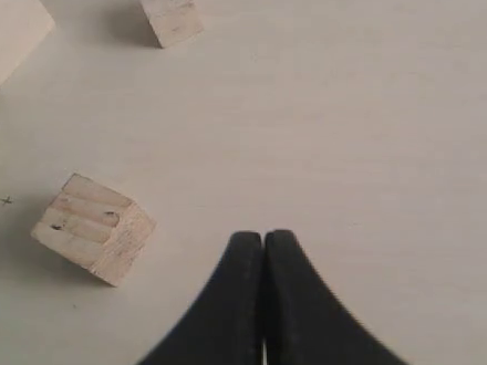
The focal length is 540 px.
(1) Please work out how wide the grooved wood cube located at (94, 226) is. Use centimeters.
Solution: 6.9 cm
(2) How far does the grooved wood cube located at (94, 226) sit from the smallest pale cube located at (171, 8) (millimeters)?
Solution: 188 mm
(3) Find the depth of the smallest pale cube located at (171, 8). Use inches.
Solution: 17.5 in
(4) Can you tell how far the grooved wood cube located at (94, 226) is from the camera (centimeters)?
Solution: 34.7 cm
